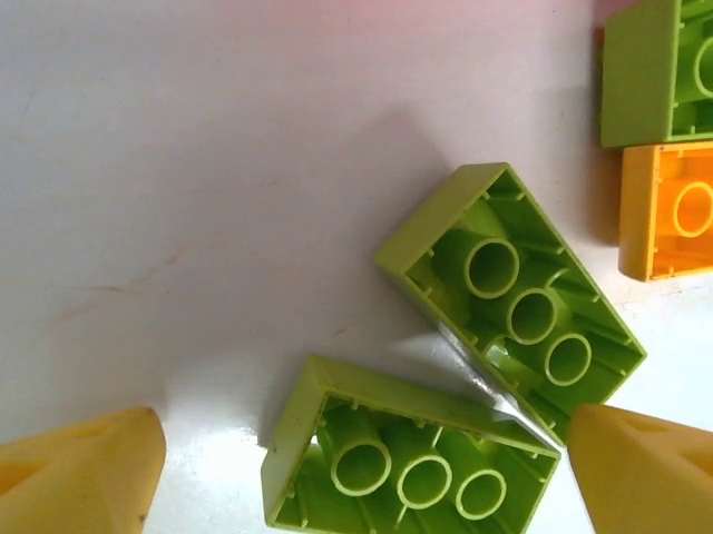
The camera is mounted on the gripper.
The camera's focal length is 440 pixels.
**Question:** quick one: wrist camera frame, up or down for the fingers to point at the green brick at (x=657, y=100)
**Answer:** up

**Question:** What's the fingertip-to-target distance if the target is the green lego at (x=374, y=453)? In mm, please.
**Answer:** 8 mm

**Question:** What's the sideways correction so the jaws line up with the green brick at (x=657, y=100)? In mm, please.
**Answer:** 66 mm right

